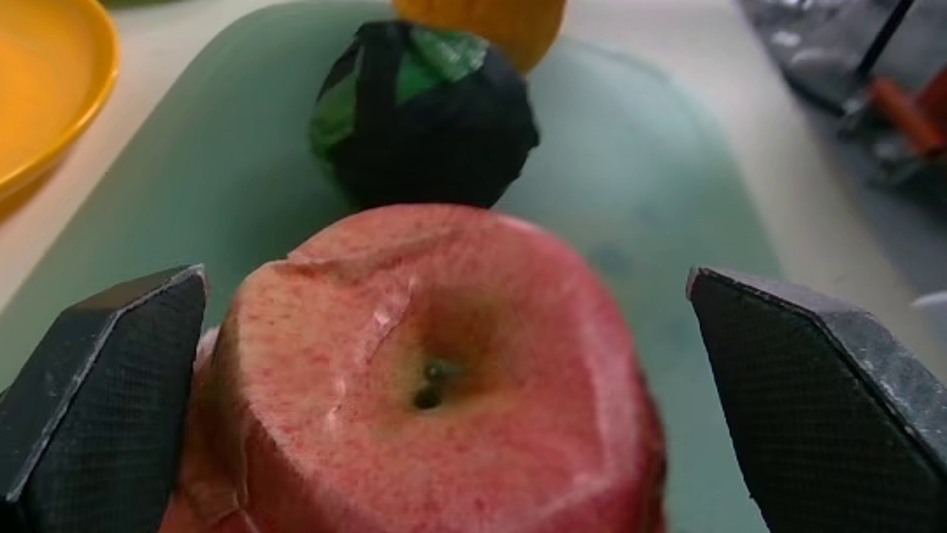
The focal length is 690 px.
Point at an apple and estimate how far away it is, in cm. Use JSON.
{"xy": [421, 493], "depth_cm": 7.5}
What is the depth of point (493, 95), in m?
0.18
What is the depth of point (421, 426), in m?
0.08
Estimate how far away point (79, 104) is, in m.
0.23
